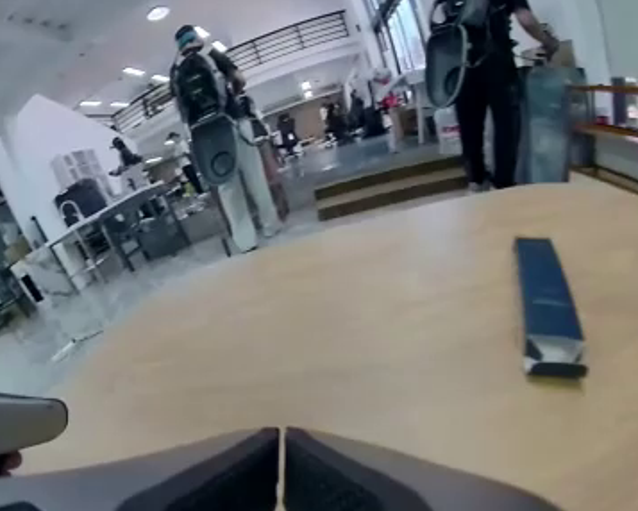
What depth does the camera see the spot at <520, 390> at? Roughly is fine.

Its depth is about 6 in.

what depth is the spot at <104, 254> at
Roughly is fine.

Depth: 111 in.

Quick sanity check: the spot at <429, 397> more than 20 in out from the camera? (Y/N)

N

